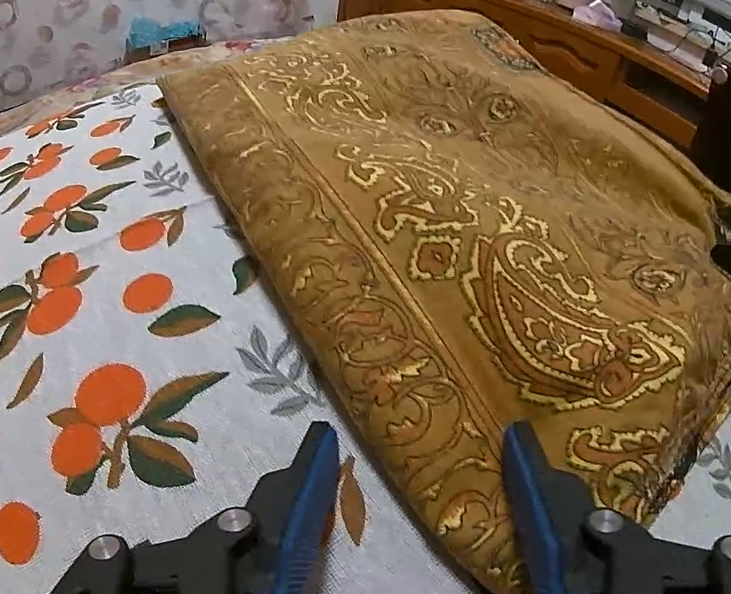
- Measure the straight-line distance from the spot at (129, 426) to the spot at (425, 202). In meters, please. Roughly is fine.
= 0.13
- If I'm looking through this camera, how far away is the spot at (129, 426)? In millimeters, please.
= 125
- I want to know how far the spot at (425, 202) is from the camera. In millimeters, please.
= 160
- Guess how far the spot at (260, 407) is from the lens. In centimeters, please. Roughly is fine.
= 13
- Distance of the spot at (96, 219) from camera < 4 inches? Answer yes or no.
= no
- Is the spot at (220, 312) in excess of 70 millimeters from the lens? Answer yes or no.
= yes
